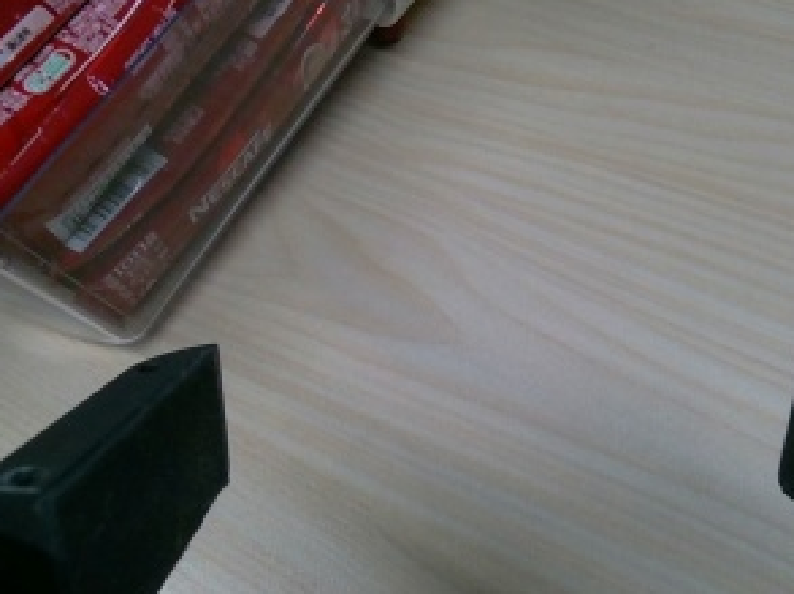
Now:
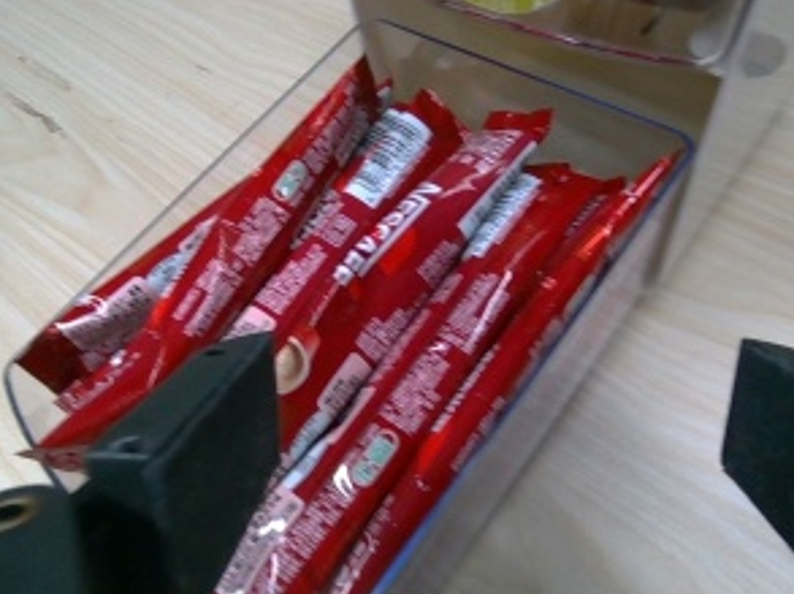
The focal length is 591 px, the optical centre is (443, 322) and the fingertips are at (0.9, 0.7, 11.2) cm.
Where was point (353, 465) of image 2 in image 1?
[26, 77]
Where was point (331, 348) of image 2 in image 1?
[12, 0]
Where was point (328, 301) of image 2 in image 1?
out of view
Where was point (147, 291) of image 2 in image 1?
out of view
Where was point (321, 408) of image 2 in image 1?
[2, 50]
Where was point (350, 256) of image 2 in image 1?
out of view
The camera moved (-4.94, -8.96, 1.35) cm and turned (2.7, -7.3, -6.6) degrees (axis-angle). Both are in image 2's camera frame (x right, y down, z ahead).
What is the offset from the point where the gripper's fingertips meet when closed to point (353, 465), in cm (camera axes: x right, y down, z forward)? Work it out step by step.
Match in image 1: (26, 77)
Lens distortion: small
Corrected for the turn = (26, 77) rotated by (-2.7, 7.3, 6.6) degrees = (162, 87)
Disparity in y = 87 - 465 = -378 px
Pixels from centre = 87 - 322 = -235 px
Depth = (focal length * move down - pixels from centre * move ahead) / disparity = (591 * (-8.96) - (-235) * 1.35) / (-378) = (-5295.36 - (-317.25)) / (-378) = -4978.11 / (-378) = 13.2 cm
Right of the camera = (x - centre x) * depth / focal length = (353 - 443) * 13.2 / 591 = -2.0 cm
Down from the camera = (y - centre y) * depth / focal length = (465 - 322) * 13.2 / 591 = 3.2 cm
From the fingertips = (right, down, depth) - fingertips = (-2.0, 3.2, 13.2) - (0.9, 0.7, 11.2) = (-2.9, 2.5, 2.0) cm
If I closed now, would that point be between the fingertips? no
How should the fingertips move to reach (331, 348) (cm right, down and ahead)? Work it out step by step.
Match in image 1: (12, 0)
Lens distortion: small
Corrected for the turn = (12, 0) rotated by (-2.7, 7.3, 6.6) degrees = (160, 19)
Disparity in y = 19 - 348 = -329 px
Pixels from centre = 19 - 322 = -303 px
Depth = (focal length * move down - pixels from centre * move ahead) / disparity = (591 * (-8.96) - (-303) * 1.35) / (-329) = (-5295.36 - (-409.05)) / (-329) = -4886.31 / (-329) = 14.9 cm
Right of the camera = (x - centre x) * depth / focal length = (331 - 443) * 14.9 / 591 = -2.8 cm
Down from the camera = (y - centre y) * depth / focal length = (348 - 322) * 14.9 / 591 = 0.7 cm
From the fingertips = (right, down, depth) - fingertips = (-2.8, 0.7, 14.9) - (0.9, 0.7, 11.2) = (-3.7, 0.0, 3.7) cm
If I closed now, would that point be between the fingertips? no
